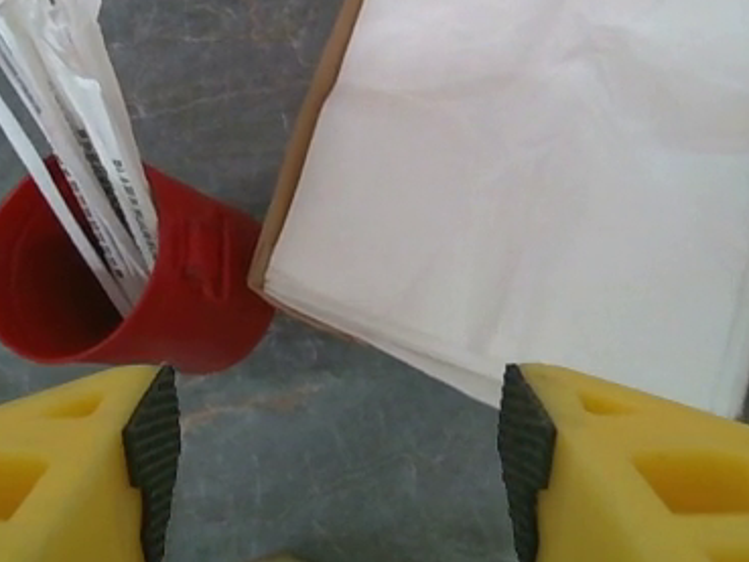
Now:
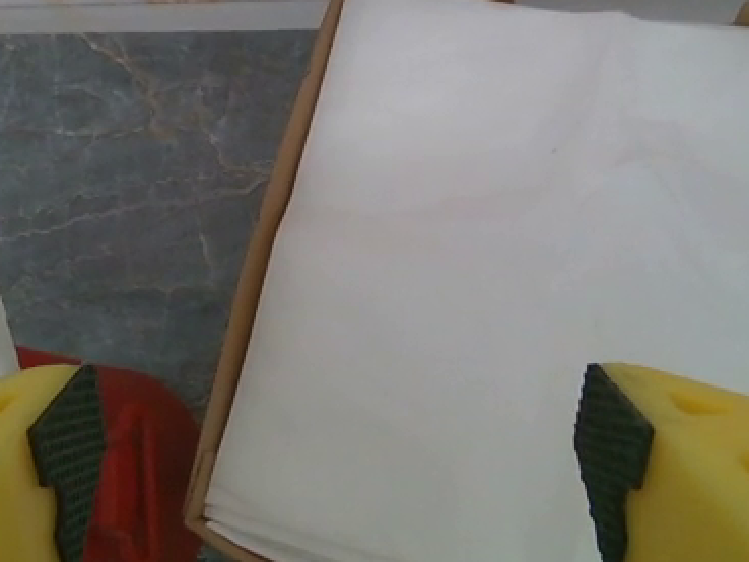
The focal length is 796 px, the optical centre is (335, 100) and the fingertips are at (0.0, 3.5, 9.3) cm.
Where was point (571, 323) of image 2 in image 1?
[522, 171]
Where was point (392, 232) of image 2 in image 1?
[404, 107]
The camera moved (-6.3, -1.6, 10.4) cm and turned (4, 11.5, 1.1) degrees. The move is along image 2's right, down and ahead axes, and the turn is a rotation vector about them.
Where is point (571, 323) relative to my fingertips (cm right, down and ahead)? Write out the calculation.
In image 1: (522, 171)
Lens distortion: small
Without the rotation = (522, 171) rotated by (-4, -11.5, -1.1) degrees = (362, 223)
Shift in x = 362 - 571 = -209 px
Pixels from centre = 362 - 335 = 27 px
Depth = (focal length * move right - pixels from centre * move ahead) / shift = (796 * (-6.3) - 27 * 10.4) / (-209) = (-5014.8 - 280.8) / (-209) = -5295.6 / (-209) = 25.3 cm
Right of the camera = (x - centre x) * depth / focal length = (571 - 335) * 25.3 / 796 = 7.5 cm
Down from the camera = (y - centre y) * depth / focal length = (323 - 100) * 25.3 / 796 = 7.1 cm
Offset = (right, down, depth) - fingertips = (7.5, 7.1, 25.3) - (0.0, 3.5, 9.3) = (7.5, 3.6, 16.0) cm
Between the fingers? no
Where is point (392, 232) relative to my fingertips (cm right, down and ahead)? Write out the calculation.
In image 1: (404, 107)
Lens distortion: small
Without the rotation = (404, 107) rotated by (-4, -11.5, -1.1) degrees = (244, 163)
Shift in x = 244 - 392 = -148 px
Pixels from centre = 244 - 335 = -91 px
Depth = (focal length * move right - pixels from centre * move ahead) / shift = (796 * (-6.3) - (-91) * 10.4) / (-148) = (-5014.8 - (-946.4)) / (-148) = -4068.4 / (-148) = 27.5 cm
Right of the camera = (x - centre x) * depth / focal length = (392 - 335) * 27.5 / 796 = 2.0 cm
Down from the camera = (y - centre y) * depth / focal length = (232 - 100) * 27.5 / 796 = 4.6 cm
Offset = (right, down, depth) - fingertips = (2.0, 4.6, 27.5) - (0.0, 3.5, 9.3) = (2.0, 1.1, 18.2) cm
Between the fingers? no
